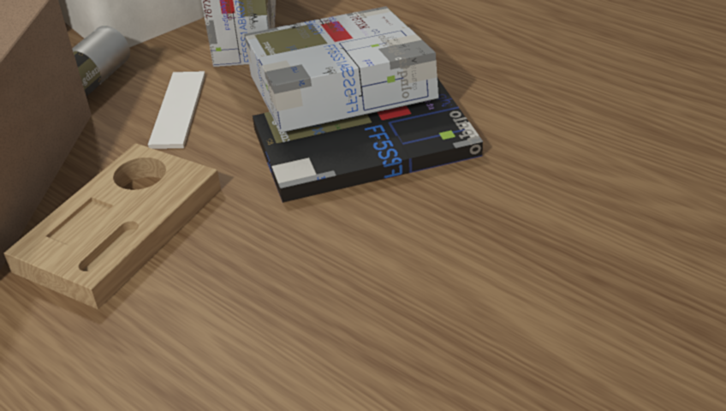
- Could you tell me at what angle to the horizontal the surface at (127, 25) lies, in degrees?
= 90
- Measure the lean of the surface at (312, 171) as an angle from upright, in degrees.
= 90
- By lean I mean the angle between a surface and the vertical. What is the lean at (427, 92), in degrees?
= 10
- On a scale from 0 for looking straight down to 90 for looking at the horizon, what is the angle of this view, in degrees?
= 50
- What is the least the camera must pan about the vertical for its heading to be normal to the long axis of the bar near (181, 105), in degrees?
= 88
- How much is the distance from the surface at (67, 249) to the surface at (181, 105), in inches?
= 6.8
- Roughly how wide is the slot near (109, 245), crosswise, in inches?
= 0.5
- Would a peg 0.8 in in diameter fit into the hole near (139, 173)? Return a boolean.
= true
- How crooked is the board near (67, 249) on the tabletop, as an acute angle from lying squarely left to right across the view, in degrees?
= 61
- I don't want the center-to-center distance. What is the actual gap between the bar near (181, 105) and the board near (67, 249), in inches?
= 0.6
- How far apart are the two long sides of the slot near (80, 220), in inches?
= 0.7
